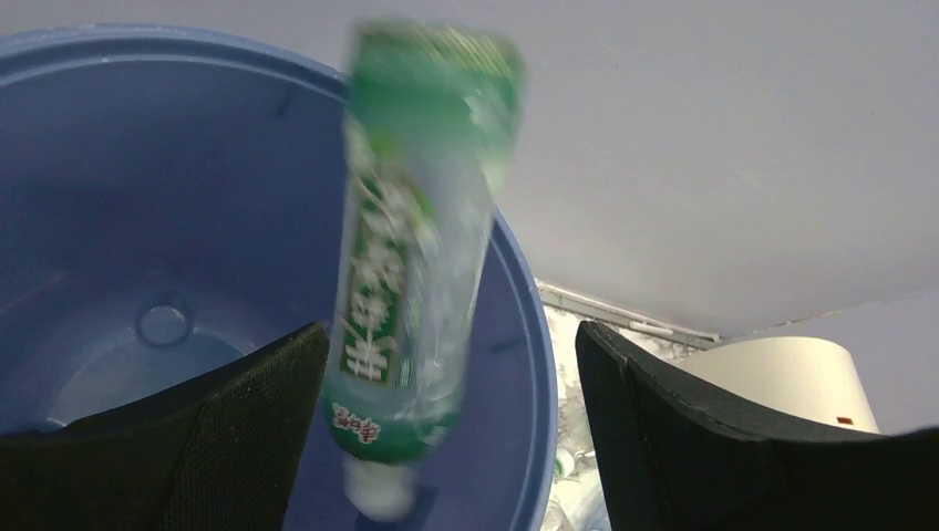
Tool tip moves 51 mm along its heading. Still short of the blue bin at <174, 168> afterwards?
Answer: Yes.
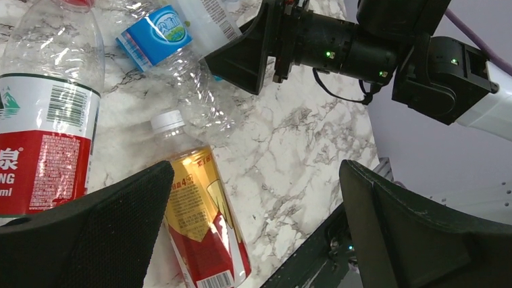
Tool tip moves 81 mm along its heading. Still short of the bottle at <42, 115> afterwards?
Answer: No.
